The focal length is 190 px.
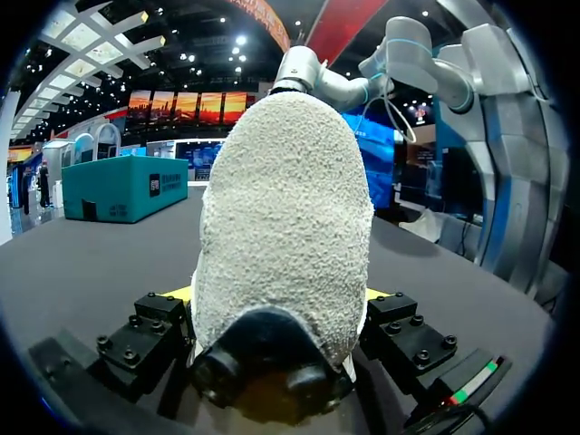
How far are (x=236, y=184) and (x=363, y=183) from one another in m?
0.044

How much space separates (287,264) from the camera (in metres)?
0.055

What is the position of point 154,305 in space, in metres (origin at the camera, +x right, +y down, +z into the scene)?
(-0.056, 0.039, 0.064)

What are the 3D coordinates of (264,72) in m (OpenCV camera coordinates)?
(-0.575, -4.581, 4.844)

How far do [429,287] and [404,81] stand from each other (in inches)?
17.79

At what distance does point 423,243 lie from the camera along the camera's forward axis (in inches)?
11.88

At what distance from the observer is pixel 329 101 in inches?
17.30

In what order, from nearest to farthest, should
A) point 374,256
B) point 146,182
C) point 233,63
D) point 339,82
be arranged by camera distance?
point 374,256 → point 146,182 → point 339,82 → point 233,63

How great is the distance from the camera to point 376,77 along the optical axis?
51.2cm

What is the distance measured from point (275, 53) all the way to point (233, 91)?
6.204ft

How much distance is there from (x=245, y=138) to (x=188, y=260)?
196 mm

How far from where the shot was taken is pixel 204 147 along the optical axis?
5.669 metres

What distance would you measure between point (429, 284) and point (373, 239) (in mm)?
164

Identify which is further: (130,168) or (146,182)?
(146,182)

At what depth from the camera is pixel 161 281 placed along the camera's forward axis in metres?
0.155

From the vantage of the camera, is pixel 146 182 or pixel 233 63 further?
pixel 233 63

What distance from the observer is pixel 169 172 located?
0.471 meters

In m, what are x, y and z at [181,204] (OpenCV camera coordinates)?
(-0.312, -0.036, 0.540)

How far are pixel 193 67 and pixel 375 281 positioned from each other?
683.8cm

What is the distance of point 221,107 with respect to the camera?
5373 mm

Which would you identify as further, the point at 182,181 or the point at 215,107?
the point at 215,107

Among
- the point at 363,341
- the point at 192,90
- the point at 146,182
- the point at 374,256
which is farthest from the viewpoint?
the point at 192,90

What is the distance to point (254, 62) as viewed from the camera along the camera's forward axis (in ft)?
14.793
